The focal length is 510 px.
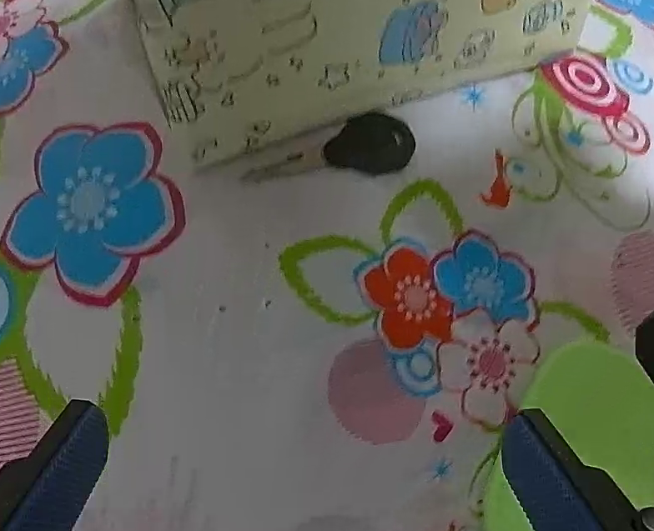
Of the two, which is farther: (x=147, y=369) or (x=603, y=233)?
(x=603, y=233)

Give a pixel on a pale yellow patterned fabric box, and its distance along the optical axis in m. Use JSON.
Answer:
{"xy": [364, 14], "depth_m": 0.162}

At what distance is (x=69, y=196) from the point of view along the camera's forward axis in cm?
20.5

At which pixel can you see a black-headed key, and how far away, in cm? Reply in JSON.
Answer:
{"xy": [364, 147], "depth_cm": 21.3}

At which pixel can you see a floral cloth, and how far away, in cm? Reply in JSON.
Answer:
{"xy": [212, 308], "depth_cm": 18.5}

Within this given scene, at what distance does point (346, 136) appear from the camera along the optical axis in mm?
214

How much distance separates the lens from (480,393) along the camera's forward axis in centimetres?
17.4

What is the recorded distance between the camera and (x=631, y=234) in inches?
7.97

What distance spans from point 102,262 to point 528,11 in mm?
208

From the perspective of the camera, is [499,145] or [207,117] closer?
[207,117]

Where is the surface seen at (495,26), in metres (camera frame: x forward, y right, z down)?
(0.192, 0.072, -0.101)

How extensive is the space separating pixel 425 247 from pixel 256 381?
8.2 cm

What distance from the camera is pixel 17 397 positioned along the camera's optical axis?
0.168 m

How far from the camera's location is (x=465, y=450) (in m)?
0.166

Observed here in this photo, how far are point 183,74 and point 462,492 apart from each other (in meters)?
0.169

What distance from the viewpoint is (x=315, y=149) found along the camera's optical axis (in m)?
0.214

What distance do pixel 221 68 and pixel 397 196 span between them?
0.287ft

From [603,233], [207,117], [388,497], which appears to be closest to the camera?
[388,497]

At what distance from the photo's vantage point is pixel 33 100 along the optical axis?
0.229 meters

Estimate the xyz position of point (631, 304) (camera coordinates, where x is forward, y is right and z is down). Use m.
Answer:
(0.189, 0.129, 0.017)
